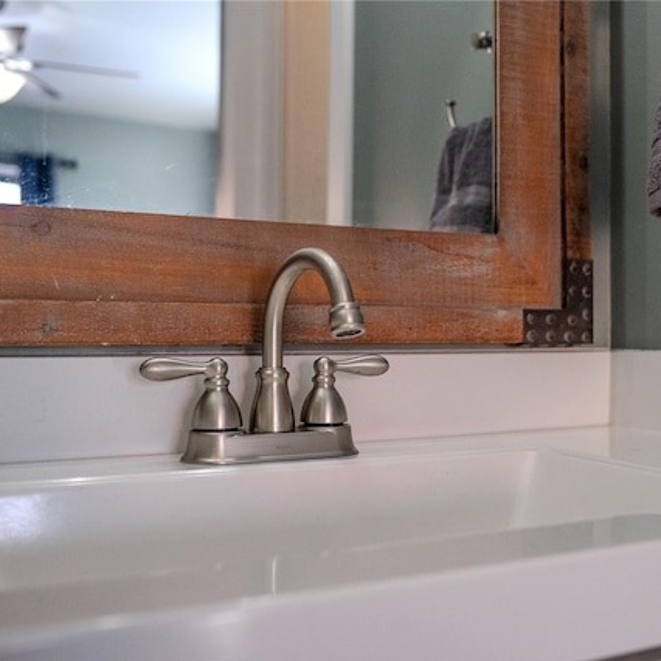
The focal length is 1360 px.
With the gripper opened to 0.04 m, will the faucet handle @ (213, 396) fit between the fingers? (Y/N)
N
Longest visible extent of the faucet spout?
about 0.19 m
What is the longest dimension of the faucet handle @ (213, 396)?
about 0.11 m
